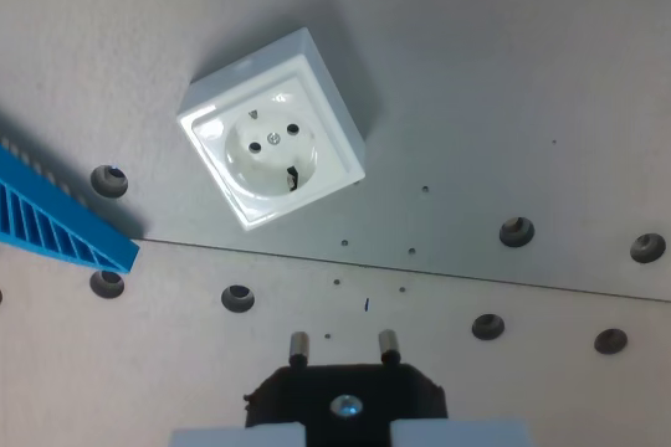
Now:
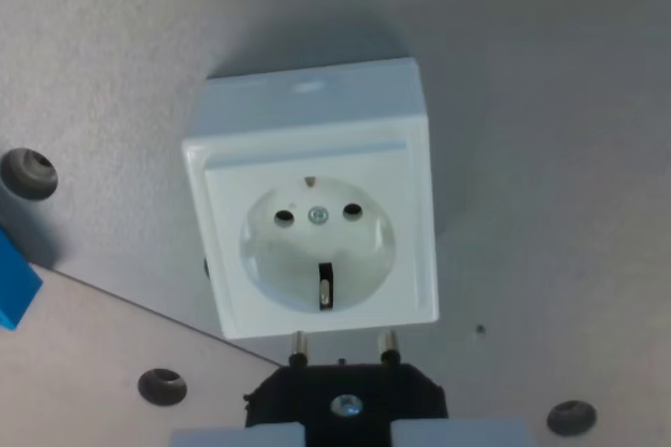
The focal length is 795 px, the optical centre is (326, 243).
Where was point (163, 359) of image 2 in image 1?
[231, 278]
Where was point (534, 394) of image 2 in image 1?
[483, 224]
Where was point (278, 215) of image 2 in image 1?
[251, 147]
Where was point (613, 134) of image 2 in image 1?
[449, 29]
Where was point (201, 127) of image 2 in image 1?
[185, 107]
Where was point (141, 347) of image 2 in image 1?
[214, 274]
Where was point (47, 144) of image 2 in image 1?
[113, 158]
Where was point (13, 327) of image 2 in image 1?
[127, 271]
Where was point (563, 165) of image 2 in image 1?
[427, 60]
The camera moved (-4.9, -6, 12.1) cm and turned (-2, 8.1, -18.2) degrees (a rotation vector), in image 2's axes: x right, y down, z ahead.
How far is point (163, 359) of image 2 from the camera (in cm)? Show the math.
In image 1: (231, 278)
Lens distortion: small
With the camera's turn undone = (231, 278) rotated by (2, -8.1, 18.2) degrees = (114, 201)
Shift in y = 201 - 359 = -158 px
Pixels from centre = 201 - 243 = -42 px
Depth = (focal length * move down - pixels from centre * move ahead) / shift = (795 * (-6) - (-42) * 12.1) / (-158) = (-4770 - (-508.2)) / (-158) = -4261.8 / (-158) = 27.0 cm
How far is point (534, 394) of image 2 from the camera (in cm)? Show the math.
In image 1: (483, 224)
Lens distortion: small
With the camera's turn undone = (483, 224) rotated by (2, -8.1, 18.2) degrees = (373, 229)
Shift in y = 229 - 394 = -165 px
Pixels from centre = 229 - 243 = -14 px
Depth = (focal length * move down - pixels from centre * move ahead) / shift = (795 * (-6) - (-14) * 12.1) / (-165) = (-4770 - (-169.4)) / (-165) = -4600.6 / (-165) = 27.9 cm
